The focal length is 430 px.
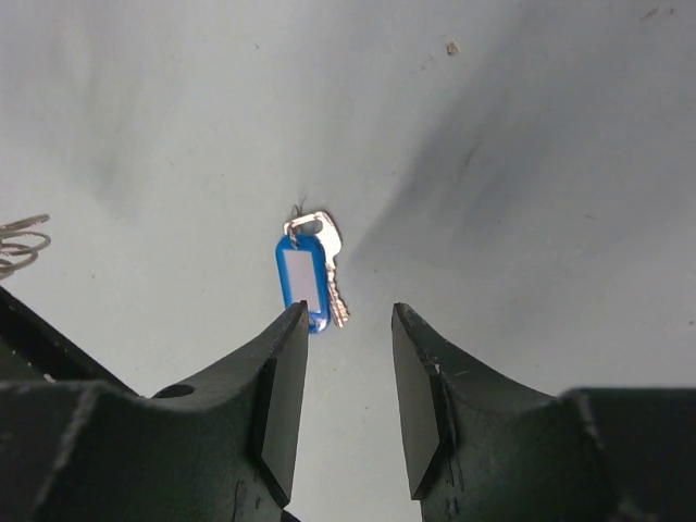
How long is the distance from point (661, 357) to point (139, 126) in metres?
0.235

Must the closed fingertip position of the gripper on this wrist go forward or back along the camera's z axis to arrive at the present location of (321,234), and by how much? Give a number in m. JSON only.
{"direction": "forward", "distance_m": 0.032}

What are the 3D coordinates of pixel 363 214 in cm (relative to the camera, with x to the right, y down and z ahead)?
(0.4, -2.0, 17.3)

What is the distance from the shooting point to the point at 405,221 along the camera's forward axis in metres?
0.168

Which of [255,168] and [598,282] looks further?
[255,168]

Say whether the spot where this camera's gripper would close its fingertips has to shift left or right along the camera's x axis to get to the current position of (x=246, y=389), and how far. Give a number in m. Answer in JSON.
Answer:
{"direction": "left", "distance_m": 0.018}

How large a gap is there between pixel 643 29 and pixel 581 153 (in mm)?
38

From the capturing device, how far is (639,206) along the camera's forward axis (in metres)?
0.141

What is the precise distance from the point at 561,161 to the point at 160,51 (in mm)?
165

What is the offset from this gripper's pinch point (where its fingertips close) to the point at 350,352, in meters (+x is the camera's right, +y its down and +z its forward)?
(0.000, 0.025, 0.048)

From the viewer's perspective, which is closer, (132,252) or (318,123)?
(318,123)

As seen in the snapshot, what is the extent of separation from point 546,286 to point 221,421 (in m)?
0.138

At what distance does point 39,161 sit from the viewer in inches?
8.64

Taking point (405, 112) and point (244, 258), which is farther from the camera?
point (244, 258)

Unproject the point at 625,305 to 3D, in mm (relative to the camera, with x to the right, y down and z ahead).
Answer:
(99, 15, 153)

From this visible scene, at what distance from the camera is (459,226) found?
0.533 ft

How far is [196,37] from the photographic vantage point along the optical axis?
6.71 inches

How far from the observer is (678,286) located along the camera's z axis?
145 millimetres

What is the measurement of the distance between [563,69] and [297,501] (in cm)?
25.0

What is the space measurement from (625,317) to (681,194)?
0.046 meters

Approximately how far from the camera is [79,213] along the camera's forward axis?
22.3 centimetres

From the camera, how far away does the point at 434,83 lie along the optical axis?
149 mm

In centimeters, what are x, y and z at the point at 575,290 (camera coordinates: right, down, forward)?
(8.3, 1.0, 15.7)

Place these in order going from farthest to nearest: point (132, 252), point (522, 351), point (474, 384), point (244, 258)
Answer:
1. point (132, 252)
2. point (244, 258)
3. point (522, 351)
4. point (474, 384)

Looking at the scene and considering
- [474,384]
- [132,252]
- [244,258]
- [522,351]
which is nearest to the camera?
[474,384]

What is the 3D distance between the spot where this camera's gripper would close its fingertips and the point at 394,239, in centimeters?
3.9

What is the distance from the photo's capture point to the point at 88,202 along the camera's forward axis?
0.218 metres
